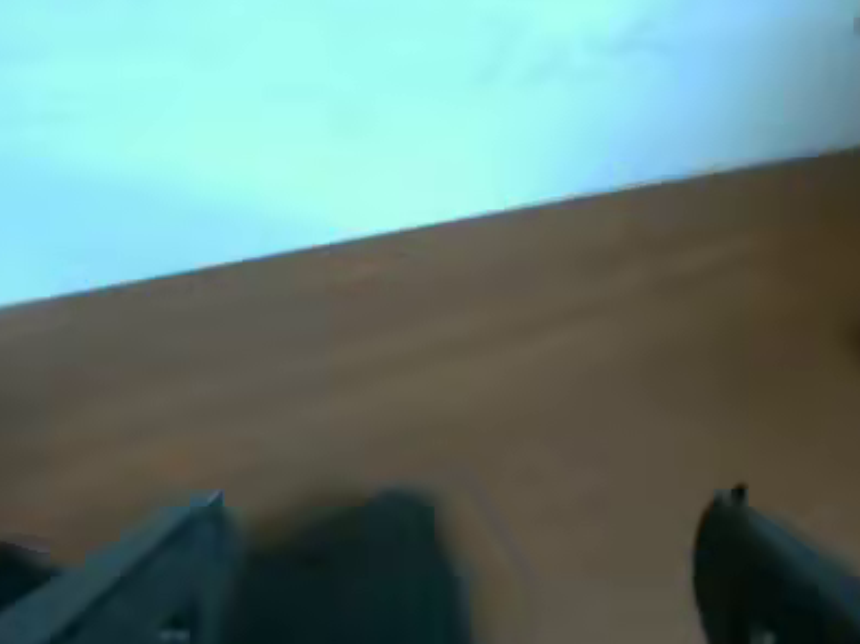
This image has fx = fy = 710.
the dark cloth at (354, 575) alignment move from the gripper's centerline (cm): 5.4 to the left and 20.9 down
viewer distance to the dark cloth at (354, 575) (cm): 34.5
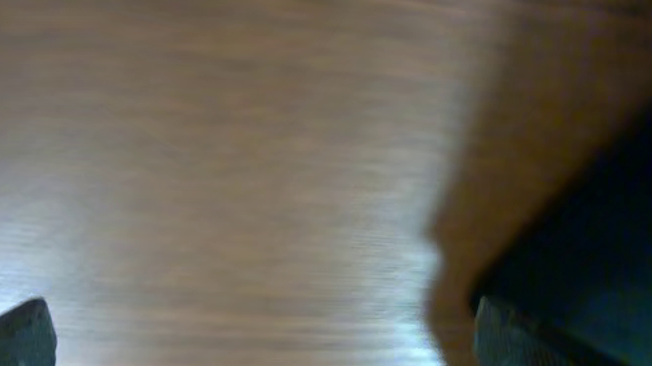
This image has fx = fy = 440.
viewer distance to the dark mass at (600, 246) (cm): 18.4
